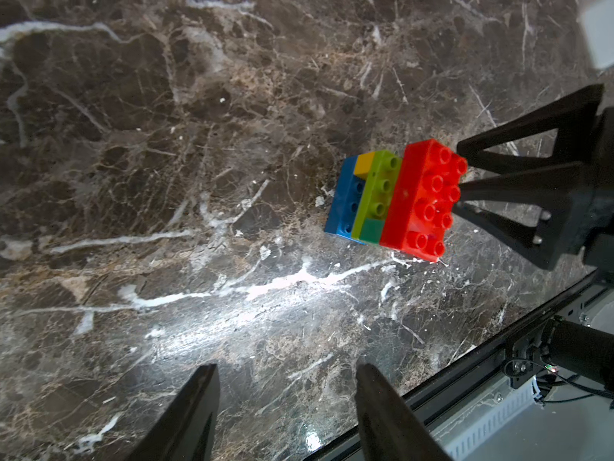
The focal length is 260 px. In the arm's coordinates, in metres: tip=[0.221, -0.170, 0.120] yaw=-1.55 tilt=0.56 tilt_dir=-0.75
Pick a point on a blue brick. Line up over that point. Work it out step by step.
Blue brick: at (349, 189)
Where the gripper would land: (227, 289)
Gap right in the picture ~ 0.096 m
Gap up in the picture ~ 0.072 m
Picture right, in the arm's axes = (cos(yaw), sin(yaw)) = (cos(-1.55), sin(-1.55)) = (0.021, -1.000)
Picture up, in the arm's axes = (-sin(yaw), cos(yaw)) = (1.000, 0.021)
Move = gap right * picture right + gap up * picture up = 0.096 * (0.021, -1.000) + 0.072 * (1.000, 0.021) = (0.074, -0.094) m
Goal = tip + move = (0.221, -0.170) + (0.074, -0.094) = (0.295, -0.264) m
Length of the move = sqrt(0.074**2 + (-0.094)**2) = 0.120 m
Already lined up (within 0.02 m)? 0.120 >= 0.02, so no
